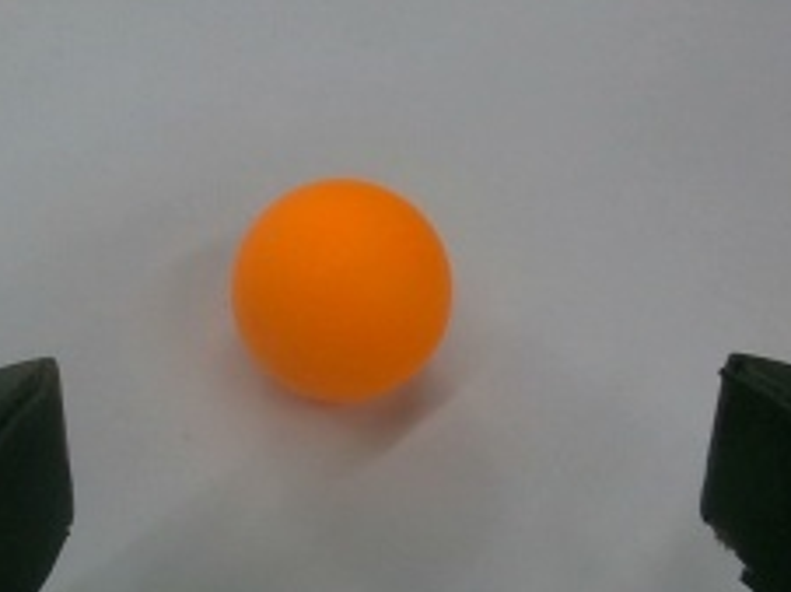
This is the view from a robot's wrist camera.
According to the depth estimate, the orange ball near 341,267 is 0.123 m from the camera.
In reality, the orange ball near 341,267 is 0.037 m wide.
